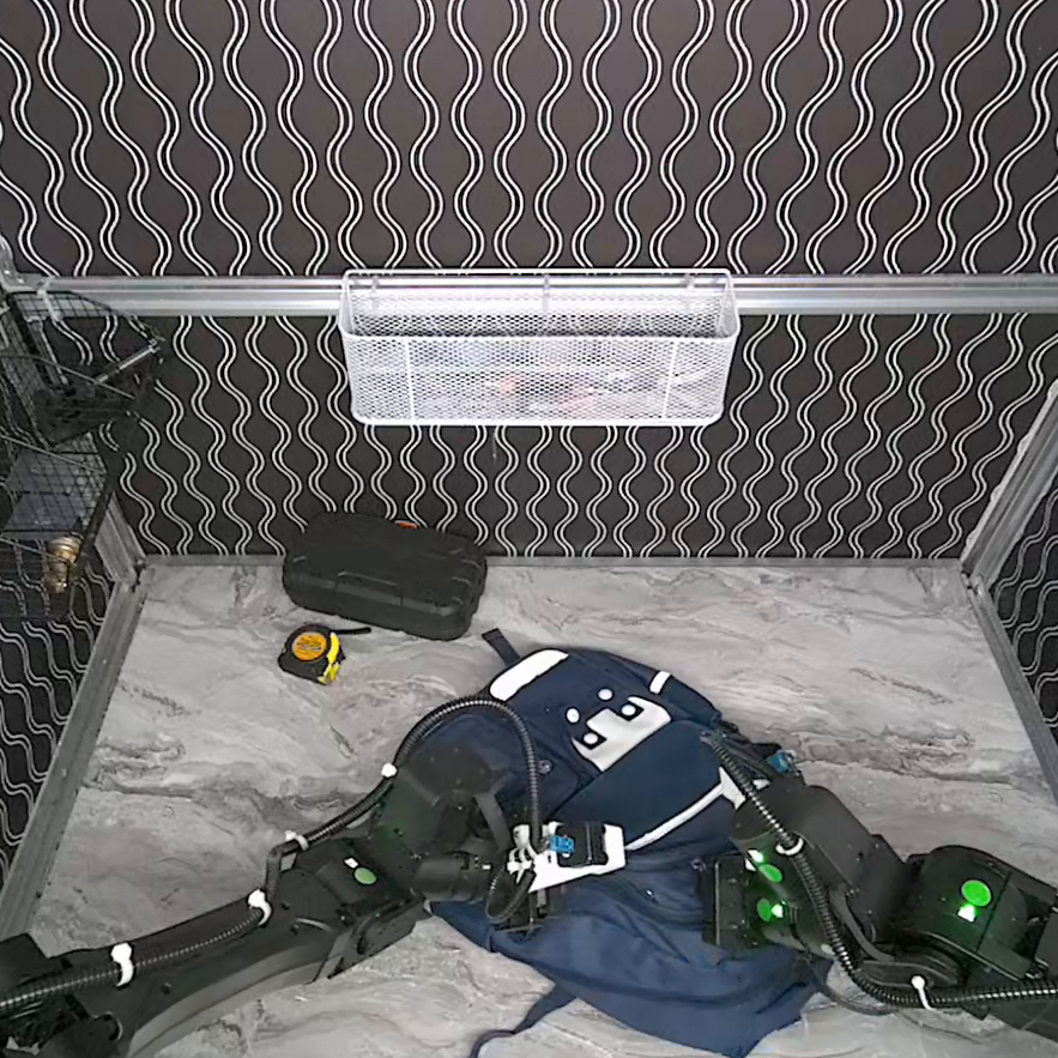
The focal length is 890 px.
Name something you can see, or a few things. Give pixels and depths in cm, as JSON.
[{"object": "black zippered case", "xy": [427, 579], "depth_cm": 112.6}, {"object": "yellow black tape measure", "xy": [316, 653], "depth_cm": 108.9}]
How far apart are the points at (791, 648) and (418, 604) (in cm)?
47.7
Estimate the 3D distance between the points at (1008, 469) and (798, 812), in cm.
83.5
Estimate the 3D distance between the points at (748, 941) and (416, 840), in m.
0.249
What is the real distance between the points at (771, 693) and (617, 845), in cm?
49.3
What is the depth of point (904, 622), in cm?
117.1
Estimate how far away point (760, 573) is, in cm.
122.3
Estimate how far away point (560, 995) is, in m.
0.837
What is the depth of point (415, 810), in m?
0.625
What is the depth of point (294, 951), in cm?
55.6
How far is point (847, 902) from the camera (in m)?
0.520
